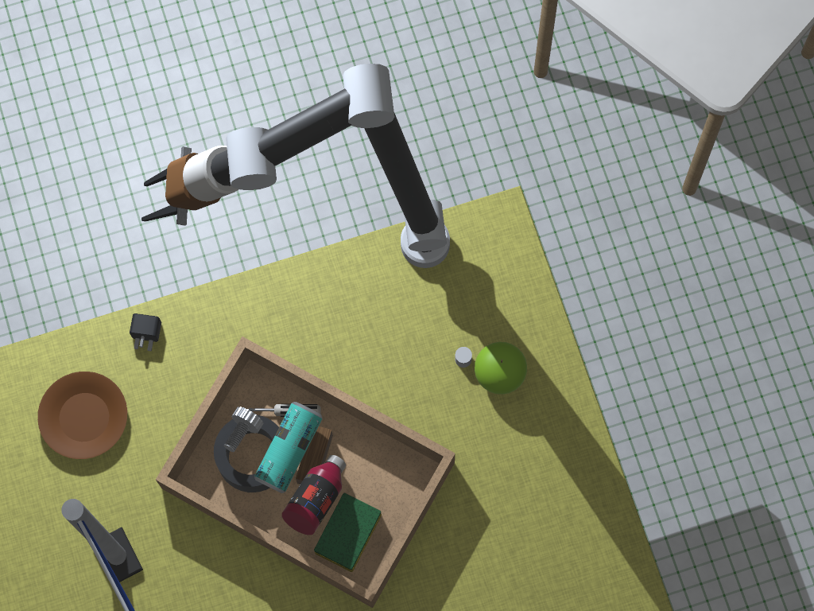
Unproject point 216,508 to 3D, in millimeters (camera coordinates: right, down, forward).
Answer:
(-290, 309, 3056)

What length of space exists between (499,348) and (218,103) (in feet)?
3.687

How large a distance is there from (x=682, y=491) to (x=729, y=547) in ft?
0.445

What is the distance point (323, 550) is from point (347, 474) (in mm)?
133

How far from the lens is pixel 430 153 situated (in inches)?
156.23

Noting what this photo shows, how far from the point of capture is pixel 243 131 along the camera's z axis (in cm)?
261.2

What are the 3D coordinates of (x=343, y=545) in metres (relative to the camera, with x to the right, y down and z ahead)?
(-0.098, 0.368, 3.080)

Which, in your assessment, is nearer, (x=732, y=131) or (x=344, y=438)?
(x=344, y=438)

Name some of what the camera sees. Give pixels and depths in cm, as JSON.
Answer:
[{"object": "bolt", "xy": [243, 426], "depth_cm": 308.1}, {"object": "bottle", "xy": [315, 496], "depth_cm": 302.5}]

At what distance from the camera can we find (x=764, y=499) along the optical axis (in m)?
3.771

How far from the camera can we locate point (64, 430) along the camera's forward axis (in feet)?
10.385

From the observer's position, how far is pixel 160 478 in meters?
3.070

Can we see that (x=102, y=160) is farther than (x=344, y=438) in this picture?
Yes

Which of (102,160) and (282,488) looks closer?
(282,488)

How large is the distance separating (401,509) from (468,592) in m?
0.165

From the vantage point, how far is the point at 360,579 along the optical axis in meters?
3.096

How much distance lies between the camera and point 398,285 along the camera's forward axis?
3.229 meters

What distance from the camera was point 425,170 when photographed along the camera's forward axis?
395.9 centimetres
